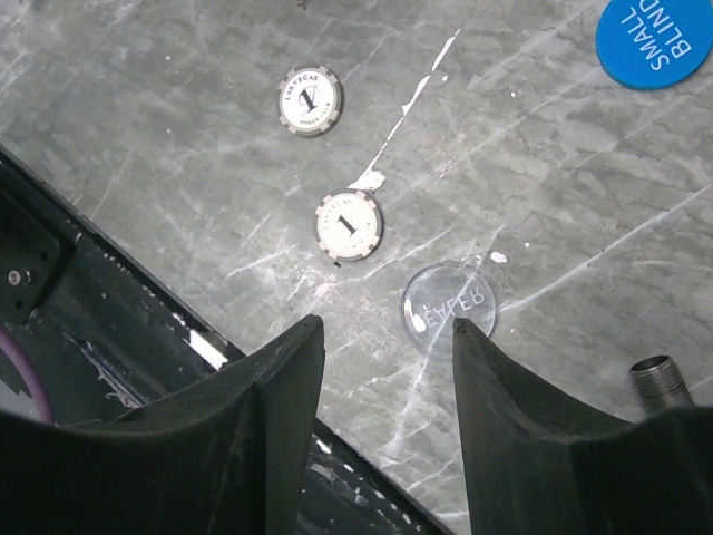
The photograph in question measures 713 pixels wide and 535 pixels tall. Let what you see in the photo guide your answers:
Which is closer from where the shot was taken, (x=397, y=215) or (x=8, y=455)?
(x=8, y=455)

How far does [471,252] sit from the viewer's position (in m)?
0.246

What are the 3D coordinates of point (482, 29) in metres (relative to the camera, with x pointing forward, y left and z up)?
(0.239, -0.064, 0.121)

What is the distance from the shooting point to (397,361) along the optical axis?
0.263m

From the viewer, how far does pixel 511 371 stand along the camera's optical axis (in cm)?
9.5

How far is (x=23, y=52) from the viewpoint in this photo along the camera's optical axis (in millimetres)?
349

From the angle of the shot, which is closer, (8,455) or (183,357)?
(8,455)

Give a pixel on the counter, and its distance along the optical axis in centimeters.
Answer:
(146, 134), 31.6 centimeters

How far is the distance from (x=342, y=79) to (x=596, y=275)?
0.557 feet

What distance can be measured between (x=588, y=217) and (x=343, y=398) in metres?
0.163

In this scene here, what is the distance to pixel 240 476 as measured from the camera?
7.6cm

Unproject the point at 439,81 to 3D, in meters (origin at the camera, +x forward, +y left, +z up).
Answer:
(0.248, -0.044, 0.097)

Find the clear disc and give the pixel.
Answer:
(448,311)

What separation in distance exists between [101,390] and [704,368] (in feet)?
1.147

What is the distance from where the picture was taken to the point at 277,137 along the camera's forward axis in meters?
0.283

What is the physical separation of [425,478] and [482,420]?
0.197 m

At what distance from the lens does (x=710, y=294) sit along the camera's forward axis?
8.16 inches

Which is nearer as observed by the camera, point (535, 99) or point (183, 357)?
point (535, 99)

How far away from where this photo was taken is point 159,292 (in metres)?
0.319
